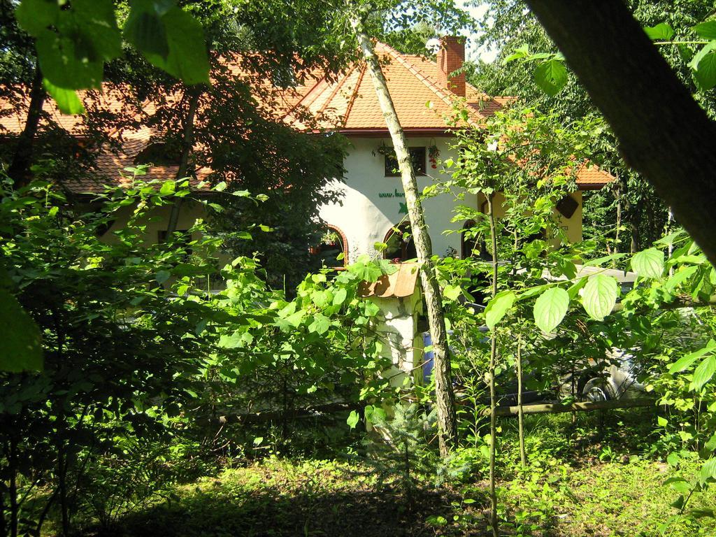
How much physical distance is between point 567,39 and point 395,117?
189 inches

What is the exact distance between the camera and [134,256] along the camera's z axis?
318 cm

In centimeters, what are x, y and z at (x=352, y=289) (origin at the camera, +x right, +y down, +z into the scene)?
(-4, 16, 473)

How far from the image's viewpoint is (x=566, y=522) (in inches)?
155

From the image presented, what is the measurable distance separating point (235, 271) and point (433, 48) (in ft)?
15.8

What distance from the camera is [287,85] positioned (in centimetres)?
1177

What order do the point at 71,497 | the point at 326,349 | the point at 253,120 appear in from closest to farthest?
the point at 71,497, the point at 326,349, the point at 253,120

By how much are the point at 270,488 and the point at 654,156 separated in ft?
13.6

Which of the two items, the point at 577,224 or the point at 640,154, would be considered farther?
the point at 577,224

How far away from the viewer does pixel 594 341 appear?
525 cm

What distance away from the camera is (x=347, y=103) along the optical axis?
19094 mm

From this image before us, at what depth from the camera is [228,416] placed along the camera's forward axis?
200 inches

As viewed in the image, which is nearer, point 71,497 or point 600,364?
point 71,497

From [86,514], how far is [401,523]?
1955mm

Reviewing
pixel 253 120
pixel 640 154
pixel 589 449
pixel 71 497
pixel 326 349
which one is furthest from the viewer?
pixel 253 120

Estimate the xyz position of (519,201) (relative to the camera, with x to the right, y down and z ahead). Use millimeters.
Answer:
(1228, -512, 4699)

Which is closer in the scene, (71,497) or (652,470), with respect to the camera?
(71,497)

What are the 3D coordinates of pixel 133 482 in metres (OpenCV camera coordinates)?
(-1.46, 1.39, 4.02)

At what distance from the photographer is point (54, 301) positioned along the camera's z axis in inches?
110

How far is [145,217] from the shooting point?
151 inches

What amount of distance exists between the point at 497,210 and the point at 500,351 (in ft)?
40.9

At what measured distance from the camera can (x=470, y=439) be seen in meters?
4.98

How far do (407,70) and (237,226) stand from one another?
36.1 ft
